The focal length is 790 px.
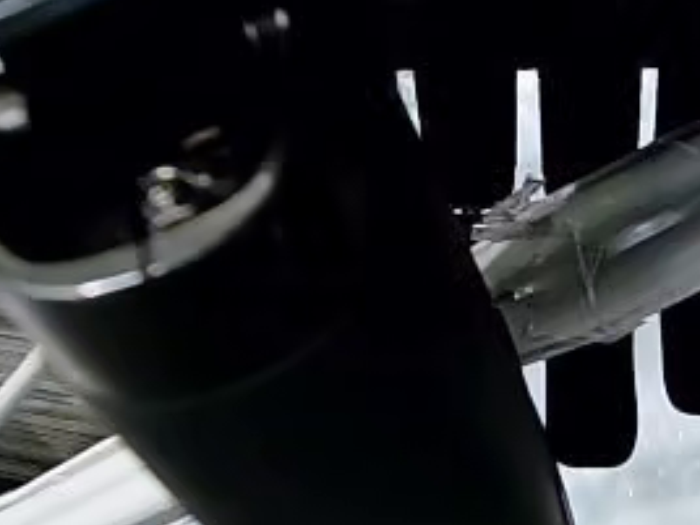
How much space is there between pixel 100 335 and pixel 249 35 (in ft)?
0.077

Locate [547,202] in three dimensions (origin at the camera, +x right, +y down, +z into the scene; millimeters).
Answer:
(27, -9, 106)

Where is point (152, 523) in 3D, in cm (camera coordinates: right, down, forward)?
(-4.2, 5.7, 18.4)

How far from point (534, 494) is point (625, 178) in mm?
44

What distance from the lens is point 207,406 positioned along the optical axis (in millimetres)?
57

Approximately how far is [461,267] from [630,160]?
4.3 centimetres

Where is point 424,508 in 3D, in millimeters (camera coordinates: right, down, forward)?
(6, 21, 68)

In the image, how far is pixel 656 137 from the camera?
0.326ft

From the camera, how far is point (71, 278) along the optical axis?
0.056 metres

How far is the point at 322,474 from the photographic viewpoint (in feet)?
0.208

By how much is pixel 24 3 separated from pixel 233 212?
0.071ft

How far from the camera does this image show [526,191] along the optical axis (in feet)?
0.362

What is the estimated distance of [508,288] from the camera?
10.3 cm

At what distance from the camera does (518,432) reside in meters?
0.071

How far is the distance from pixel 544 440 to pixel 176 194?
1.61 inches

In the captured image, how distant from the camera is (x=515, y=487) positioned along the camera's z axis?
0.072 meters

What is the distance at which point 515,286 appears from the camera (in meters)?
0.103
